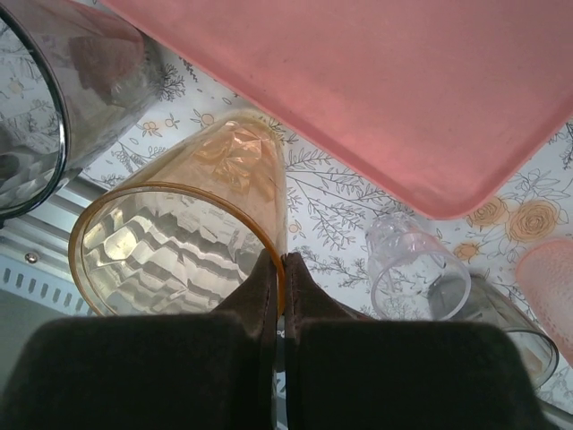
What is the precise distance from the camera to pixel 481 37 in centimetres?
22.0

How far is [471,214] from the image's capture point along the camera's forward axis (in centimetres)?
28.0

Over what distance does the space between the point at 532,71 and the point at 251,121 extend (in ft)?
0.619

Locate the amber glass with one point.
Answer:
(179, 233)

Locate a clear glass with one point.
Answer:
(416, 268)

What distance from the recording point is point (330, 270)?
307 millimetres

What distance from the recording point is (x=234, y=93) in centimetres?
24.1

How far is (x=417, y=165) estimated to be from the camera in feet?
0.848

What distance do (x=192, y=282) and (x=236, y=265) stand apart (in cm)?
2.2

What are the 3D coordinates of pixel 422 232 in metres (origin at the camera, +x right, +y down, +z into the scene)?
(0.094, 0.013, 0.248)

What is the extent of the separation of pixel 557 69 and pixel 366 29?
5.06 inches

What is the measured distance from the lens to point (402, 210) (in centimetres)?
27.9

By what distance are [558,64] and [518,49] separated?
2.9 centimetres

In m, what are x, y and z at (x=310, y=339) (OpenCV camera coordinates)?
(0.002, 0.013, 0.037)

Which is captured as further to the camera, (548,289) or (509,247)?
(509,247)

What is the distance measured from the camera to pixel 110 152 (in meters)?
0.261

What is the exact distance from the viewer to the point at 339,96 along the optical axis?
9.34 inches

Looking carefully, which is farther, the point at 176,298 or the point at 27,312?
the point at 27,312

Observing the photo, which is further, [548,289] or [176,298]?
[548,289]
